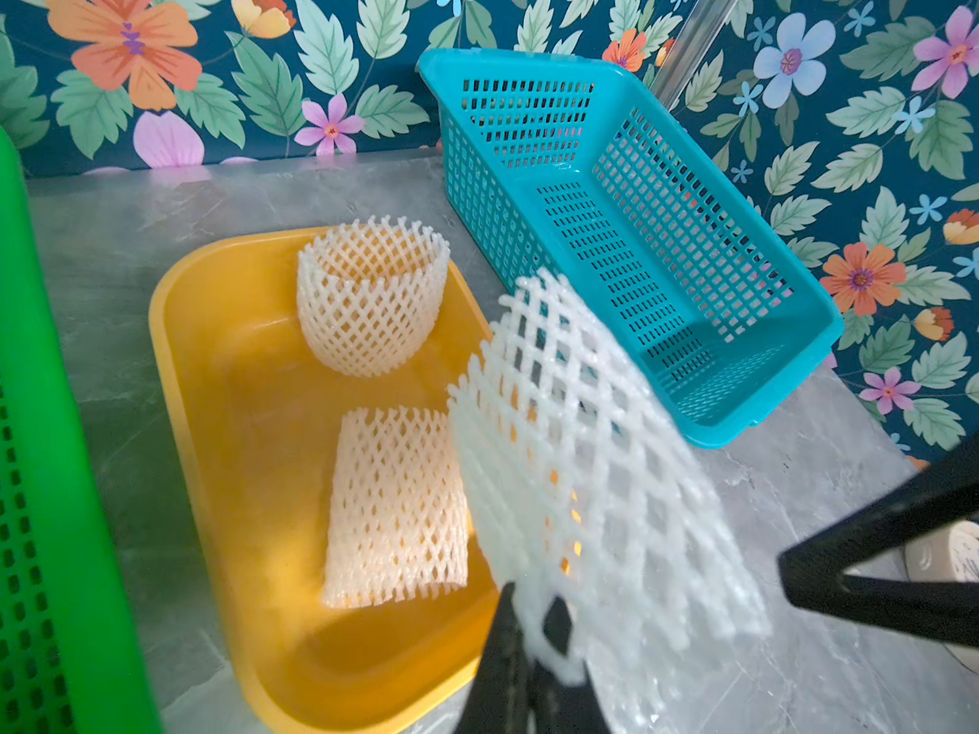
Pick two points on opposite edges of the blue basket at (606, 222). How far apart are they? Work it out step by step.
Actual size: about 35.3 cm
Opposite edges: (454, 49), (775, 409)
Size in pixels = sqrt((775 - 454)^2 + (409 - 49)^2) = 482 px
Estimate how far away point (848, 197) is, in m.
0.51
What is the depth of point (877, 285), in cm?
52.3
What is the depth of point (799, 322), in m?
0.38
